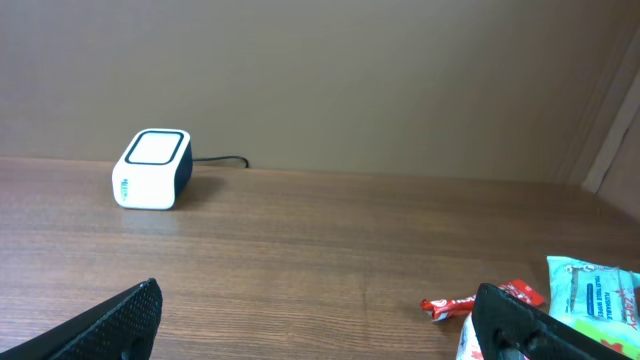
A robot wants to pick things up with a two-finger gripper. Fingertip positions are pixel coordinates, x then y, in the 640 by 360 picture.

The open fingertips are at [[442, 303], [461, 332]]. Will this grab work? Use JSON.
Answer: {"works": true}

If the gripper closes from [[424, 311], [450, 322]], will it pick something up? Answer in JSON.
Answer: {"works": false, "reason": "too_narrow"}

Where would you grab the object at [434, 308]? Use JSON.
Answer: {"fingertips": [[410, 323], [471, 311]]}

